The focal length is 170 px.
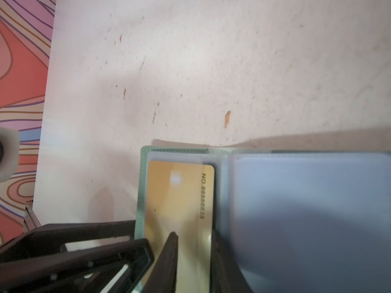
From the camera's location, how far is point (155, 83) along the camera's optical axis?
144mm

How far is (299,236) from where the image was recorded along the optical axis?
0.224 feet

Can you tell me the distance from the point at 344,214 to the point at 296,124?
3.9cm

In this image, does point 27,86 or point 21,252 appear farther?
point 27,86

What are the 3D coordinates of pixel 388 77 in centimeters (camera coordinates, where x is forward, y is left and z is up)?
(6.5, -7.4, 2.4)

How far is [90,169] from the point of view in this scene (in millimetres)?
209

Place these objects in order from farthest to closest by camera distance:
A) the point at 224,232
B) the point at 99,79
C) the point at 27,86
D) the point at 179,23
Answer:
1. the point at 27,86
2. the point at 99,79
3. the point at 179,23
4. the point at 224,232

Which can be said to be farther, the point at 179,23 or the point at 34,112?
the point at 34,112

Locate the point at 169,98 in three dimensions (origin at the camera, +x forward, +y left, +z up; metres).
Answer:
(0.133, 0.021, 0.036)

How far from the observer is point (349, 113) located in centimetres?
7.1

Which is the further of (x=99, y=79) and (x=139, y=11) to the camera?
(x=99, y=79)

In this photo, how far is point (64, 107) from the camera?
0.918 ft

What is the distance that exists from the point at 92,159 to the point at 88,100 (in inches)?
3.06

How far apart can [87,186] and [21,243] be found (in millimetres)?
107

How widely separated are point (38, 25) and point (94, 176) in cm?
42.4

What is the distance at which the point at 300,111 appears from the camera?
0.081 metres

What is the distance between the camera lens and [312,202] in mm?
66

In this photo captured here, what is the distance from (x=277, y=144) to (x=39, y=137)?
532 millimetres

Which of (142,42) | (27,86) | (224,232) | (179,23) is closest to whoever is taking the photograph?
(224,232)

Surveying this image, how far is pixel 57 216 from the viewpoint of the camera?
26.7 cm

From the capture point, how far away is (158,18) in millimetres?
148

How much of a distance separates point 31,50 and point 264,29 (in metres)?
0.524

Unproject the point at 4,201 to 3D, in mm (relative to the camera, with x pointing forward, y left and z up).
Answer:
(368, 436, -117)
